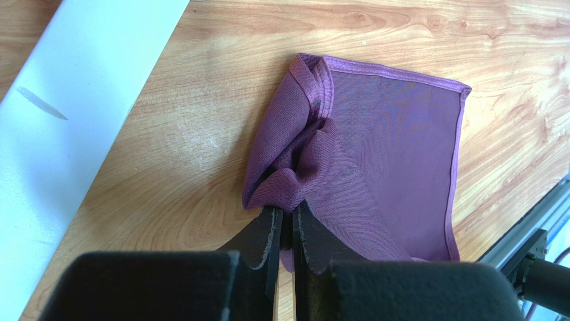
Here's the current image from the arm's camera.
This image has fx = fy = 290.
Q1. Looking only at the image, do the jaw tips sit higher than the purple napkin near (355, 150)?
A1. no

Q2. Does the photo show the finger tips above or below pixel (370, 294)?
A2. above

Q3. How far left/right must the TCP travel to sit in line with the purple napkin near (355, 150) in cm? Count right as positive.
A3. +4.4

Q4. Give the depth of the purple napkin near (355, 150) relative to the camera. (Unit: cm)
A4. 19.2

